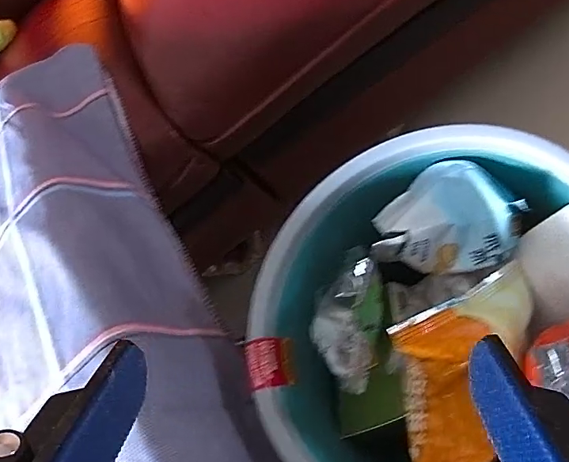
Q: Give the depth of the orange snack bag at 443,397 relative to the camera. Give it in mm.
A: Close to 242 mm.
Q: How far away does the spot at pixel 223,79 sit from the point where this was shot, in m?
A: Depth: 0.467 m.
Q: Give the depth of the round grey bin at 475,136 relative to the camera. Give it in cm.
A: Maybe 26.7 cm.
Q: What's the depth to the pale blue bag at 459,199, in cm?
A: The pale blue bag at 459,199 sits about 28.2 cm away.
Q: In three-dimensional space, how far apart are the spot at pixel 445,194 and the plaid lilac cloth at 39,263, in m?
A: Estimated: 0.283 m.
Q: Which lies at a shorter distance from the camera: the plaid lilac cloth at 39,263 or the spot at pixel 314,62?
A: The plaid lilac cloth at 39,263 is the nearer one.
